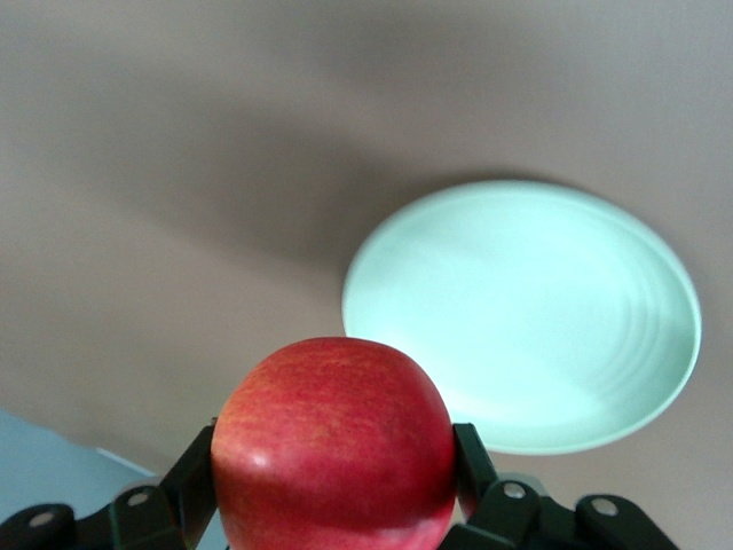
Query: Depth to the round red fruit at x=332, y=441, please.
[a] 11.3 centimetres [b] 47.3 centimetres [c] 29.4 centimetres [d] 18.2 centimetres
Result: a
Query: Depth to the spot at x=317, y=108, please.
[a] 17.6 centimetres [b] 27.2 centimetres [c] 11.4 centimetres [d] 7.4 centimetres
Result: b
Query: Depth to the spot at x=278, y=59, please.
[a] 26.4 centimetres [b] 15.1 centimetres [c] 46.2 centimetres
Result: a
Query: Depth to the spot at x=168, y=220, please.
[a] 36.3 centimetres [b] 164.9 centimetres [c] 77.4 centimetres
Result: a
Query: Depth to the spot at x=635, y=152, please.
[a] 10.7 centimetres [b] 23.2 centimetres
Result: b
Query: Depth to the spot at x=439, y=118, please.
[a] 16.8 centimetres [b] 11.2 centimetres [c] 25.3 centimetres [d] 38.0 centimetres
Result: c
